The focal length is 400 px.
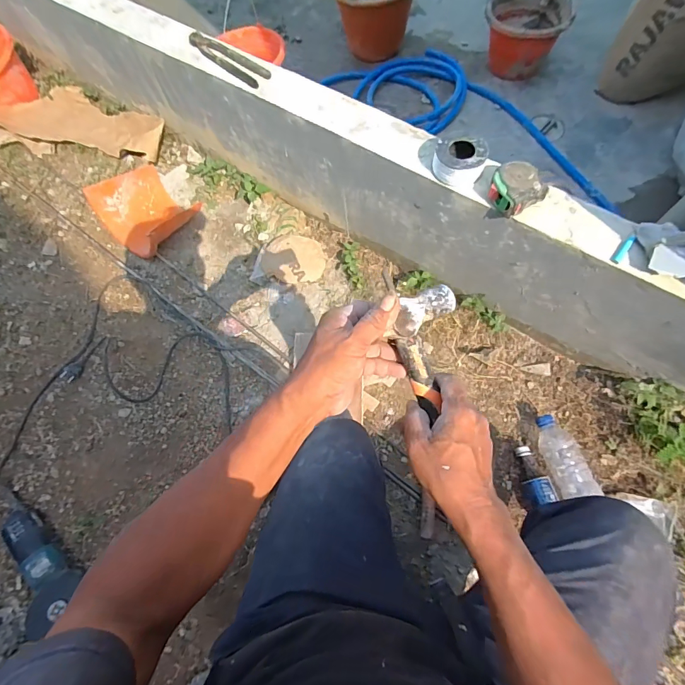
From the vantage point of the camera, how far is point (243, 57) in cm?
81.3

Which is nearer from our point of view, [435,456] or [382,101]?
[435,456]

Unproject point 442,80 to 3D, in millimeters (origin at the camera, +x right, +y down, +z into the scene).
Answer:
(318, -833, 1262)

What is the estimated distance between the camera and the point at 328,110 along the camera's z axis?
76.1 centimetres

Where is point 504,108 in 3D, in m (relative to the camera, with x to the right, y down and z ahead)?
(0.487, -0.703, 1.191)

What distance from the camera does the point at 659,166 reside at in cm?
105.3

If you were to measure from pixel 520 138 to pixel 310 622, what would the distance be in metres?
1.287

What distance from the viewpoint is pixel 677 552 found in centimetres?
72.9

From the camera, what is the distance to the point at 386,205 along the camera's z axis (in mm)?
829

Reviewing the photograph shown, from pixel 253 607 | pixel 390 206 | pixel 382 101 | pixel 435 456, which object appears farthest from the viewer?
pixel 382 101

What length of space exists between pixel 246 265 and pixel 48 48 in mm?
965

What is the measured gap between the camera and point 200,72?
0.828 meters

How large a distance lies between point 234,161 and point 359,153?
48.0 cm

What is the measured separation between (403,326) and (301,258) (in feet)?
2.182

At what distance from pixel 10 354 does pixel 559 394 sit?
128.3 centimetres

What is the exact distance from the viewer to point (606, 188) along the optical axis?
3.452 ft

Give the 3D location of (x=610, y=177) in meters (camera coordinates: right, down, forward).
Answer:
(0.718, -0.441, 1.062)

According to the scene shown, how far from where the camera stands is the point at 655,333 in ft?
2.208

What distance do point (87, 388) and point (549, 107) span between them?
1.477 m

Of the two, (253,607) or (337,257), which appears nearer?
(253,607)

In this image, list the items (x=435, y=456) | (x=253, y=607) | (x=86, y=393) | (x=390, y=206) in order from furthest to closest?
(x=86, y=393) > (x=390, y=206) > (x=253, y=607) > (x=435, y=456)

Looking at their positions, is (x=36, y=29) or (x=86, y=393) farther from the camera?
(x=36, y=29)

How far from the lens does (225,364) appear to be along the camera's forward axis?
924 mm
